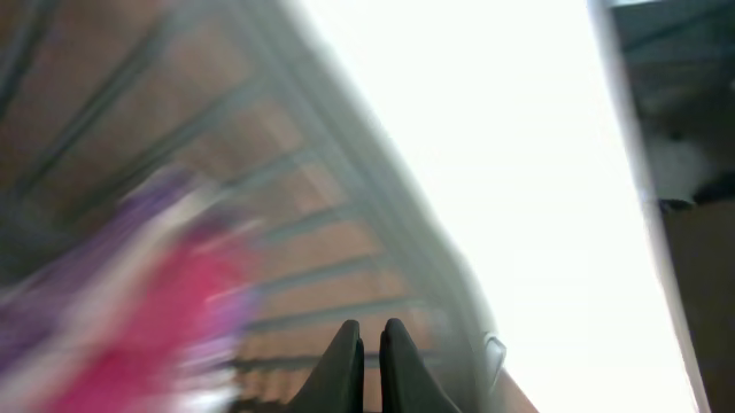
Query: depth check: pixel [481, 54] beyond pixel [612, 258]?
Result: no
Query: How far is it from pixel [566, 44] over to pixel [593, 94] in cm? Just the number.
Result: 7.4
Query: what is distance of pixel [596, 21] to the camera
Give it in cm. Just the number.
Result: 39.7
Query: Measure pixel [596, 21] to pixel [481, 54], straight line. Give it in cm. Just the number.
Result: 12.1
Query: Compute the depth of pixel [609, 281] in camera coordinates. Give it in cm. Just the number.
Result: 62.1
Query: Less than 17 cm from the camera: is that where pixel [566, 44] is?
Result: no
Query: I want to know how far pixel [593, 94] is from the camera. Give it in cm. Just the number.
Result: 43.9
